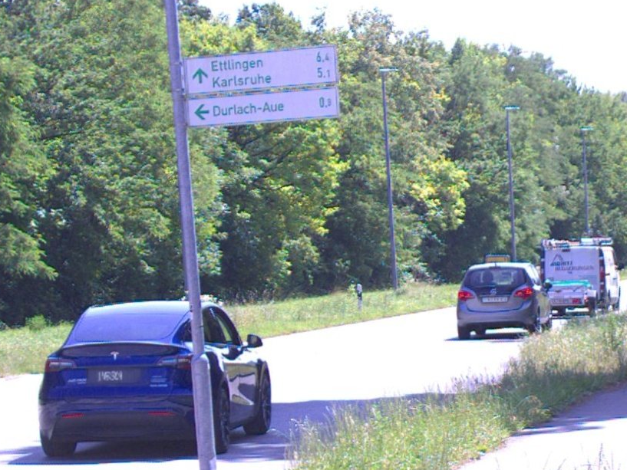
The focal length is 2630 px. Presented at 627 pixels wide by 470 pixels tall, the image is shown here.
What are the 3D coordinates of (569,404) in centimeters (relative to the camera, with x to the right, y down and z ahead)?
(275, 182, 2827)

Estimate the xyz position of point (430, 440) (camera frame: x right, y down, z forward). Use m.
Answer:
(1.00, 1.75, 22.41)

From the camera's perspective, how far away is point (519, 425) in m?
25.0

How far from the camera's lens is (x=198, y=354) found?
86.7 ft

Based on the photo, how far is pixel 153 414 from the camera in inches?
1036

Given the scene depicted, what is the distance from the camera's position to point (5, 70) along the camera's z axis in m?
78.9

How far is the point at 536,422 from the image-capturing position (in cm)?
2630

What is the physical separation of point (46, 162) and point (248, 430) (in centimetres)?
5057

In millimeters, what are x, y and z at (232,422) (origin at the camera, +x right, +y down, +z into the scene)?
(-823, 1894, 26705)

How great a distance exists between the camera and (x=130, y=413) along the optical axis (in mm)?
26277

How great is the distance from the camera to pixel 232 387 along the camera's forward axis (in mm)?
26785

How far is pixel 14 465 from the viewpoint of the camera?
1026 inches

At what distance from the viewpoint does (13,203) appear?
7908 centimetres
